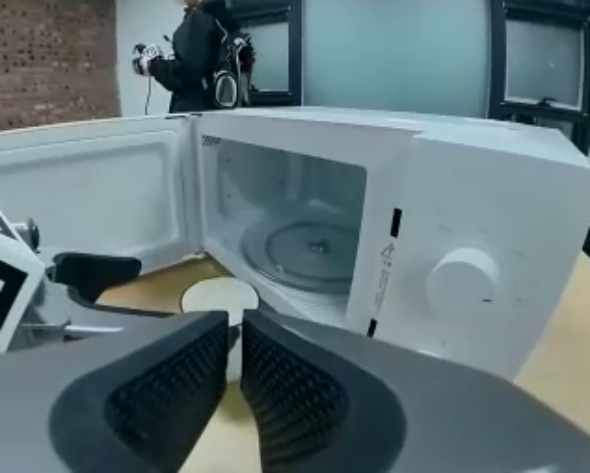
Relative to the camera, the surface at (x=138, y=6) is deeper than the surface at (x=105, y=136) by sixty-five inches.
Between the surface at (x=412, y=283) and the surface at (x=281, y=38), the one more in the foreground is the surface at (x=412, y=283).
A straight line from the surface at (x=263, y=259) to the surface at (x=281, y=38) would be ninety-two inches long.
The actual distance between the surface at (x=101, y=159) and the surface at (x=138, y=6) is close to one hundred nineteen inches.
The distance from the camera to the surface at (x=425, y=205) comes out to six inches.
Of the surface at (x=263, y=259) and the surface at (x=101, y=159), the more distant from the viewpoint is the surface at (x=263, y=259).
